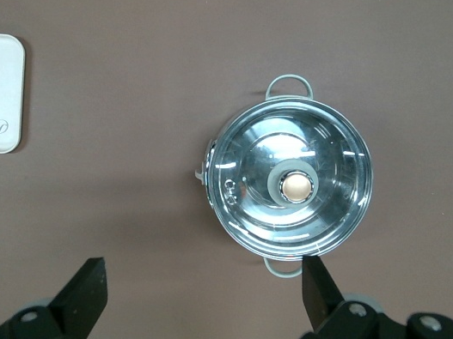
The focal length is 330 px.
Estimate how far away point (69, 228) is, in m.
0.63
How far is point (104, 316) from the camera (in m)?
0.64
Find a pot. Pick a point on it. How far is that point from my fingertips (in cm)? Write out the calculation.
Where the fingertips would meet: pixel (204, 262), depth ~ 16.4 cm
Pot: pixel (293, 184), depth ~ 43.5 cm
Forward = object depth - fingertip depth = 43.5 - 16.4 = 27.1 cm
Right of the fingertips ~ 9.8 cm
Down from the fingertips ~ -0.4 cm
Straight-line distance = sqrt(forward**2 + right**2 + down**2) = sqrt(27.1**2 + 9.8**2 + (-0.4)**2) = 28.8 cm
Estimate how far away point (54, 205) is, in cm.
62.6
